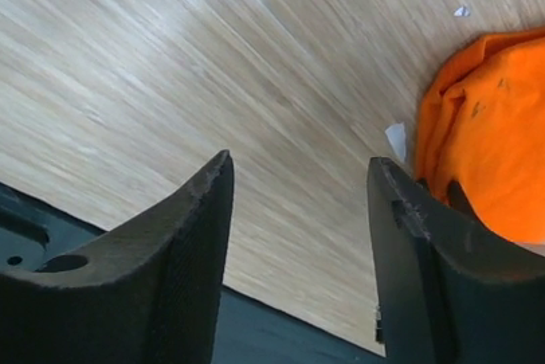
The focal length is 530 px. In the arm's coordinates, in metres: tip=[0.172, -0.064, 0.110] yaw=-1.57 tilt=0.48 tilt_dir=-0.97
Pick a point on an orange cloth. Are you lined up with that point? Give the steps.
Orange cloth: at (542, 118)
Where the gripper would land: (210, 21)
Gap right in the picture ≈ 0.192 m
Gap up in the picture ≈ -0.090 m
Picture right, in the arm's axes = (cos(yaw), sin(yaw)) = (cos(-1.57), sin(-1.57)) = (0.001, -1.000)
Picture up, in the arm's axes = (-sin(yaw), cos(yaw)) = (1.000, 0.001)
Move = gap right · picture right + gap up · picture up = 0.192 · (0.001, -1.000) + (-0.090) · (1.000, 0.001) = (-0.090, -0.192) m
Goal = tip + move = (0.172, -0.064) + (-0.090, -0.192) = (0.082, -0.256) m
Distance to move = √((-0.090)² + (-0.192)²) = 0.212 m
Lined up (within 0.02 m)? 0.212 ≥ 0.02, so no
